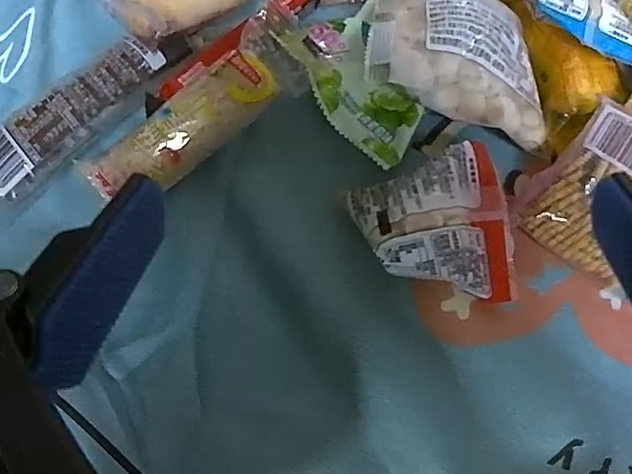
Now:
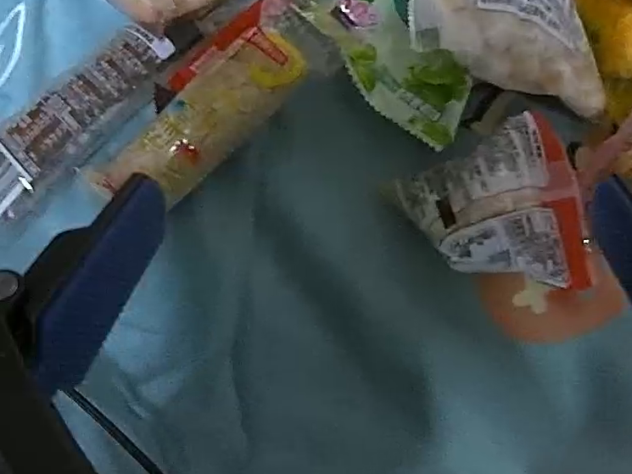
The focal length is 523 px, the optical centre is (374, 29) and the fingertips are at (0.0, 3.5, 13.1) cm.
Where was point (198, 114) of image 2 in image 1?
[181, 121]
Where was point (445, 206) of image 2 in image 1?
[383, 217]
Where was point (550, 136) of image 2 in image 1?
[487, 163]
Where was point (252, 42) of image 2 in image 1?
[231, 63]
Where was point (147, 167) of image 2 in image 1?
[135, 164]
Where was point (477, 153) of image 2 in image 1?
[416, 175]
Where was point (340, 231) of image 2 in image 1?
[297, 231]
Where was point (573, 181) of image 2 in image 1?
[503, 206]
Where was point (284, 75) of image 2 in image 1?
[257, 94]
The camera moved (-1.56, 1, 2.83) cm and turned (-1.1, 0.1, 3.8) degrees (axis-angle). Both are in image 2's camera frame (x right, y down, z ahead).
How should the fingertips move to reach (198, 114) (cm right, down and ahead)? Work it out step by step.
In image 1: (181, 121)
Lens distortion: too large to triangulate
Depth by eye ≈ 18.5 cm
Right of the camera ≈ -6.6 cm
Down from the camera ≈ 3.1 cm
From the fingertips = (right, down, depth) - fingertips = (-6.6, 3.1, 18.5) - (0.0, 3.5, 13.1) = (-6.6, -0.4, 5.4) cm
If I closed now, would that point be between the fingertips? no
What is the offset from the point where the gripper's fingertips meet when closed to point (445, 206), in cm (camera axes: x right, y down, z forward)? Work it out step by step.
In image 1: (383, 217)
Lens distortion: small
With the camera's turn undone = (383, 217) rotated by (1.1, -0.1, -3.8) degrees = (394, 205)
Parallax in x = 394 - 445 = -51 px
Pixels from centre = 394 - 374 = 20 px
Depth = (focal length × move right - pixels from centre × move ahead) / parallax = (523 × (-1.56) - 20 × 2.83) / (-51) = (-815.88 - 56.6) / (-51) = -872.48 / (-51) = 17.1 cm
Right of the camera ≈ 2.4 cm
Down from the camera ≈ 6.1 cm
From the fingertips = (right, down, depth) - fingertips = (2.4, 6.1, 17.1) - (0.0, 3.5, 13.1) = (2.4, 2.6, 4.0) cm
If I closed now, would that point be between the fingertips? no
